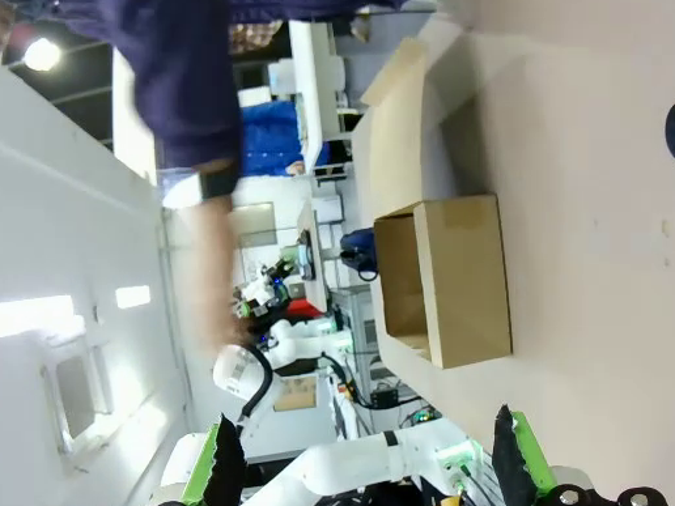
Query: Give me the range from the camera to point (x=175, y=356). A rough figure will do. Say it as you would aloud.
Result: Five hundred eighty-five centimetres
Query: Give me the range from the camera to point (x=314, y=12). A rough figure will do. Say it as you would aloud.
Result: Sixty centimetres
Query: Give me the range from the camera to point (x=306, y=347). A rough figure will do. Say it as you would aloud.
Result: Two hundred eighty centimetres
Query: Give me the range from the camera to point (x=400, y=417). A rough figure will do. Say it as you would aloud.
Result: Two hundred seventy-three centimetres
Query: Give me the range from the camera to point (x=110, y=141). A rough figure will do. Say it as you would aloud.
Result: Five hundred sixty-eight centimetres
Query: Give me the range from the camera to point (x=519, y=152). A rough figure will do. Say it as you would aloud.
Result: Forty-four centimetres
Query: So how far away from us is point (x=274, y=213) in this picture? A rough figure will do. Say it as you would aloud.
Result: Six hundred thirty-five centimetres
